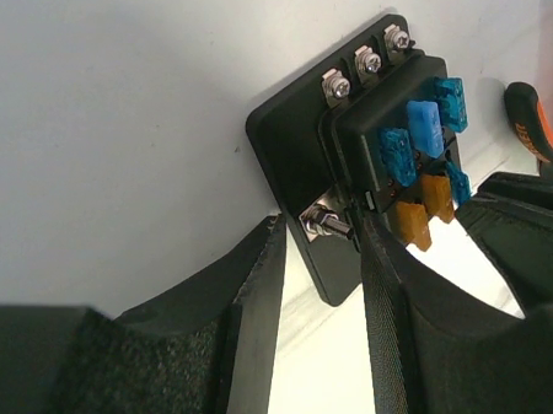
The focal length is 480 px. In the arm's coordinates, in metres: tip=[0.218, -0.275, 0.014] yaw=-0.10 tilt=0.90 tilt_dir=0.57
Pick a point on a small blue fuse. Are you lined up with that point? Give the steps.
Small blue fuse: pixel (449, 90)
Going straight down, the gripper lands at: (299, 219)
Offset right in the picture ≈ 0.049 m
Offset up in the picture ≈ 0.037 m
Picture right, in the arm's axes = (cos(yaw), sin(yaw)) = (cos(-0.10), sin(-0.10)) = (0.995, -0.100)
Picture up, in the arm's axes = (-sin(yaw), cos(yaw)) = (0.100, 0.995)
Move = offset right × picture right + offset up × picture up = 0.049 × (0.995, -0.100) + 0.037 × (0.100, 0.995) = (0.052, 0.032) m
Goal = tip + move = (0.218, -0.275) + (0.052, 0.032) = (0.270, -0.243) m
Length of the move = √(0.052² + 0.032²) = 0.061 m
Lined up (within 0.02 m)? 0.061 ≥ 0.02, so no
